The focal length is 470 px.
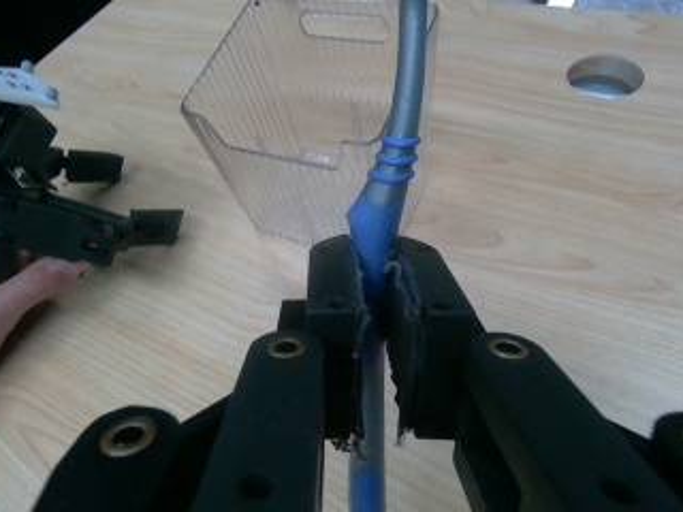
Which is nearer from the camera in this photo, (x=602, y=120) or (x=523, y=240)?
(x=523, y=240)

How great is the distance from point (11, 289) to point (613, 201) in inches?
14.22

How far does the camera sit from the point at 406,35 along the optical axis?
0.087m

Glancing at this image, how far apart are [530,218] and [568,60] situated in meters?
0.157

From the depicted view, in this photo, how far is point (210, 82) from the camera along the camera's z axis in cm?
24.6

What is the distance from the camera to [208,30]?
475 mm

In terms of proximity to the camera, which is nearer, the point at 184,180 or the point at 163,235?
the point at 163,235

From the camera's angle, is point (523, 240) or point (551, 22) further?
point (551, 22)

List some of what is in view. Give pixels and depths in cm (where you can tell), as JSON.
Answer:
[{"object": "clear plastic box", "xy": [299, 137]}, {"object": "tabletop", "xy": [617, 233], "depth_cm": 27.2}, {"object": "toothbrush", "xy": [404, 118], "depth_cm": 9.1}]

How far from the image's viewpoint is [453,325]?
76 millimetres

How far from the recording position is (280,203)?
0.269 m

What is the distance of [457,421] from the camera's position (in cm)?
8.0

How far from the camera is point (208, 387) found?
0.850 feet

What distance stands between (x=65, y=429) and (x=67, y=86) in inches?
14.27

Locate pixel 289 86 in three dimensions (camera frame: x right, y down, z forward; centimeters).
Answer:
(-3.4, -11.0, 29.8)

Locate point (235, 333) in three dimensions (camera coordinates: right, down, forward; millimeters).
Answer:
(-63, 47, 275)

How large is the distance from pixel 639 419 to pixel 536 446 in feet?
0.679

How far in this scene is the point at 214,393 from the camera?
0.256 m
